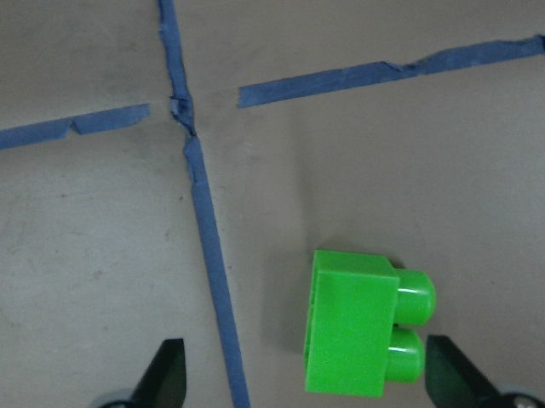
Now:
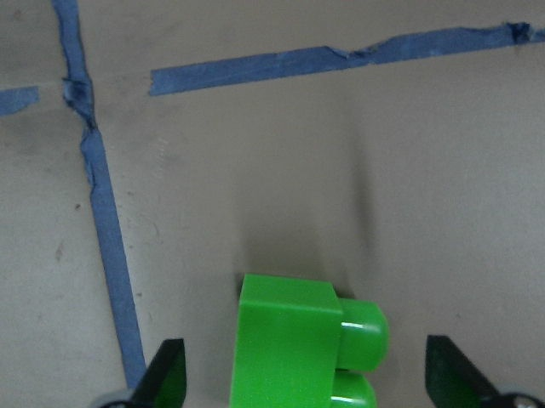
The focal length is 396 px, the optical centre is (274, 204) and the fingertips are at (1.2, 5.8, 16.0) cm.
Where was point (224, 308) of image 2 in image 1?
[299, 277]
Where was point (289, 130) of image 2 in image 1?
[352, 132]
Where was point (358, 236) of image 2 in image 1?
[409, 218]
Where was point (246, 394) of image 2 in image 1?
[323, 343]
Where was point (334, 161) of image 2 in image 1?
[389, 157]
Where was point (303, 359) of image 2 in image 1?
[368, 316]
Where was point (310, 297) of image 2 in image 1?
[371, 268]
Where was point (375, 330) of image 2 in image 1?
[424, 293]
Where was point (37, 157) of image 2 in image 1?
[149, 160]
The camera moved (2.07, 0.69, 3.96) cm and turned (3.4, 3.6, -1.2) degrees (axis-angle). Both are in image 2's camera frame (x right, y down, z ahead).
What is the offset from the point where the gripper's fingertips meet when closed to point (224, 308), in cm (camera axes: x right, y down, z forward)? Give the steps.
In image 1: (299, 277)
Lens distortion: small
With the camera's turn undone = (299, 277) rotated by (-3.4, -3.6, 1.2) degrees = (272, 302)
Parallax in x = 272 - 224 = 48 px
Pixels from centre = 272 - 274 = -2 px
Depth = (focal length * move right - pixels from centre * move ahead) / parallax = (396 * 2.07 - (-2) * 3.96) / 48 = (819.72 - (-7.92)) / 48 = 827.64 / 48 = 17.2 cm
Right of the camera = (x - centre x) * depth / focal length = (224 - 274) * 17.2 / 396 = -2.2 cm
Down from the camera = (y - centre y) * depth / focal length = (308 - 204) * 17.2 / 396 = 4.5 cm
From the fingertips = (right, down, depth) - fingertips = (-2.2, 4.5, 17.2) - (1.2, 5.8, 16.0) = (-3.4, -1.3, 1.2) cm
Between the fingers? maybe
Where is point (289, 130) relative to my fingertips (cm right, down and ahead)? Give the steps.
In image 1: (352, 132)
Lens distortion: small
With the camera's turn undone = (352, 132) rotated by (-3.4, -3.6, 1.2) degrees = (327, 158)
Parallax in x = 327 - 289 = 38 px
Pixels from centre = 327 - 274 = 53 px
Depth = (focal length * move right - pixels from centre * move ahead) / parallax = (396 * 2.07 - 53 * 3.96) / 38 = (819.72 - 209.88) / 38 = 609.84 / 38 = 16.0 cm
Right of the camera = (x - centre x) * depth / focal length = (289 - 274) * 16.0 / 396 = 0.6 cm
Down from the camera = (y - centre y) * depth / focal length = (130 - 204) * 16.0 / 396 = -3.0 cm
From the fingertips = (right, down, depth) - fingertips = (0.6, -3.0, 16.0) - (1.2, 5.8, 16.0) = (-0.6, -8.8, 0.0) cm
Between the fingers? no
